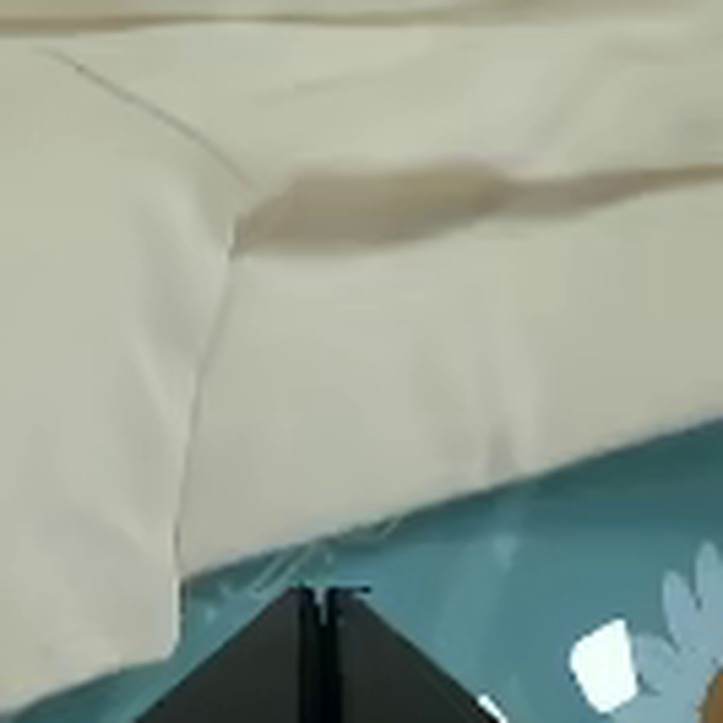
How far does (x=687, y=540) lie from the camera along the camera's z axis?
1.320ft

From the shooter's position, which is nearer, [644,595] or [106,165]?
[106,165]

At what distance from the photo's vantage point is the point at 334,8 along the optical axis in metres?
0.31

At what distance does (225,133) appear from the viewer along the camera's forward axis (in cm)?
29.6

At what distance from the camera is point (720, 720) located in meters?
0.41

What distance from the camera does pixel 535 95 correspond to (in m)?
0.36

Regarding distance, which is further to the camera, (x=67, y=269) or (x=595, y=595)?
(x=595, y=595)

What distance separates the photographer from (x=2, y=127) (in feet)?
0.86

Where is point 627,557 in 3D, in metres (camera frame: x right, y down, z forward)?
(0.079, 0.058, 0.385)

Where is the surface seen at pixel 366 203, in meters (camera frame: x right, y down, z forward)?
(0.001, -0.038, 0.322)

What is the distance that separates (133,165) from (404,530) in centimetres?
11.6

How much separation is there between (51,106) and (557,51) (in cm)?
15.1

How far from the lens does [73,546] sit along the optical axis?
0.28 m

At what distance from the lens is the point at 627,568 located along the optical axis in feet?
1.26

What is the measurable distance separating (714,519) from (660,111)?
12.7 centimetres

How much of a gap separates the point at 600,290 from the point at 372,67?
98 millimetres

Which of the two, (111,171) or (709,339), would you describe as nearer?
(111,171)

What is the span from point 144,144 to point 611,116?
0.15m

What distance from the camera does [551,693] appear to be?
0.37m

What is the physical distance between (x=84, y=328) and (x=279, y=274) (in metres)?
0.05

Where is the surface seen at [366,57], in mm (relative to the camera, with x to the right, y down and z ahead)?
(1, -73, 320)
